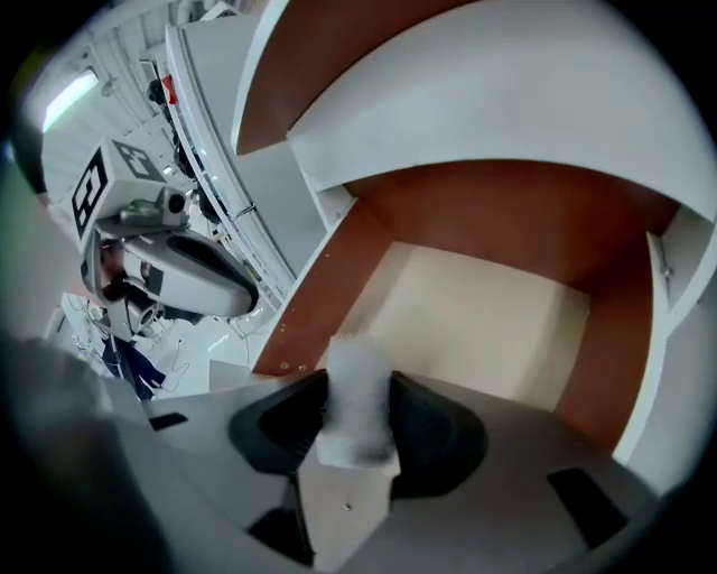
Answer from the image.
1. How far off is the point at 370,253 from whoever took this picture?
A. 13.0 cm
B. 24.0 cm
B
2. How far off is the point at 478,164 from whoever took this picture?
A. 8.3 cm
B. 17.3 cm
A
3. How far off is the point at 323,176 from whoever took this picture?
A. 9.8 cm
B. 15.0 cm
B
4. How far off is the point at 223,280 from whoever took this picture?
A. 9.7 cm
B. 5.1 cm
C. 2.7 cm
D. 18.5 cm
A
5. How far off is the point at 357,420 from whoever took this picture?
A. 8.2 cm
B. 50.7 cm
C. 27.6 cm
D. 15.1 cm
A
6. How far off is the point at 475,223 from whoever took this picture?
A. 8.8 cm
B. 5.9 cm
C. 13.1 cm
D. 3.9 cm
C
